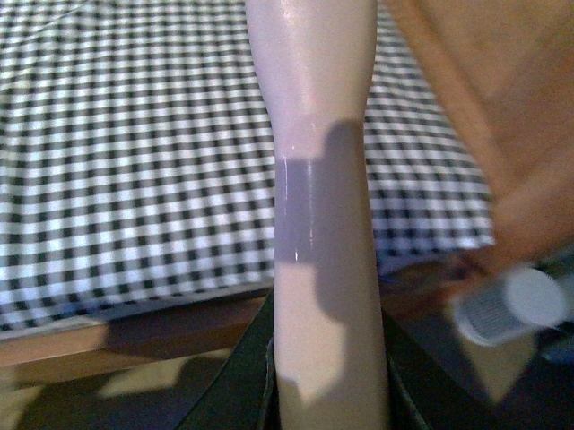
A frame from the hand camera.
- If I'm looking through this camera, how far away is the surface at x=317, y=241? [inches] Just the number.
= 3.0
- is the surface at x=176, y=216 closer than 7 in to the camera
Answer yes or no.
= no
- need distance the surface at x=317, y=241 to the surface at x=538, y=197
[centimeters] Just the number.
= 33.0
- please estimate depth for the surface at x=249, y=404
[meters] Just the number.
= 0.060
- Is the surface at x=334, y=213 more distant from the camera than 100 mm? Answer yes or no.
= no
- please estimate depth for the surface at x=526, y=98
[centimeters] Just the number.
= 33.6
